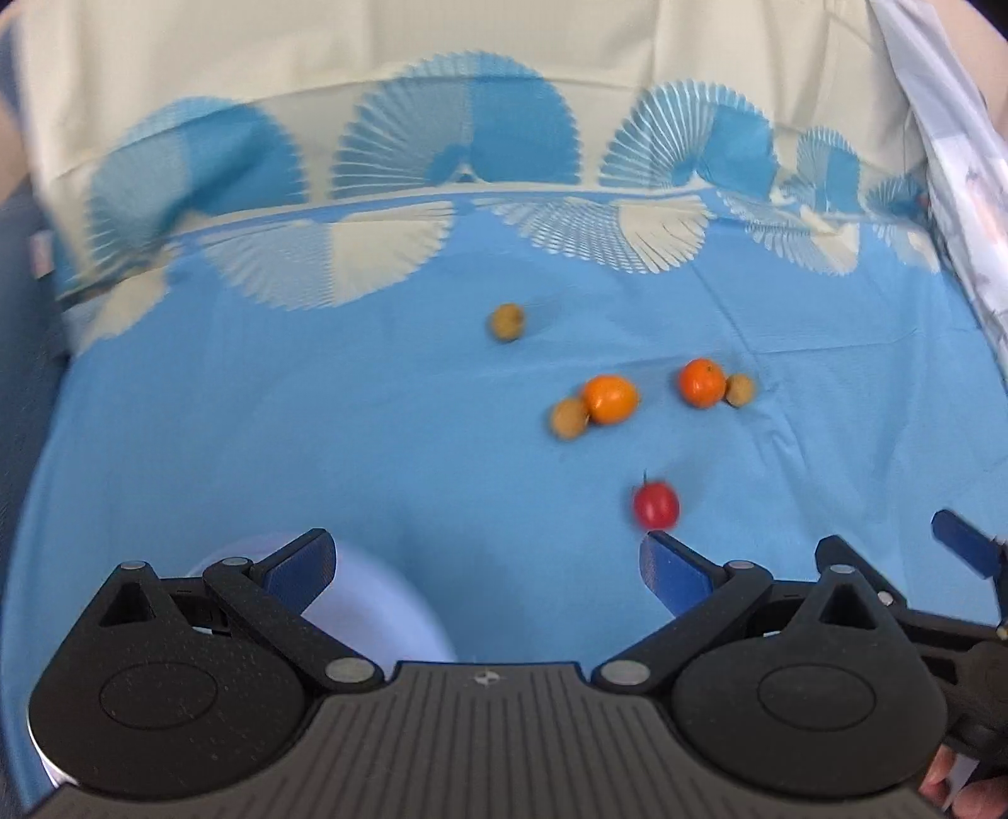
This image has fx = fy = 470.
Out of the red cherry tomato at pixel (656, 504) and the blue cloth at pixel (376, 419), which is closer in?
red cherry tomato
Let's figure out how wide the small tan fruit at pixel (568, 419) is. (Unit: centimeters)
2.8
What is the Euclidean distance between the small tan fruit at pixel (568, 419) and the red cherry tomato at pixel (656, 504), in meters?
0.083
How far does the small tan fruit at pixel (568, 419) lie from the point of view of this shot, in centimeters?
31.6
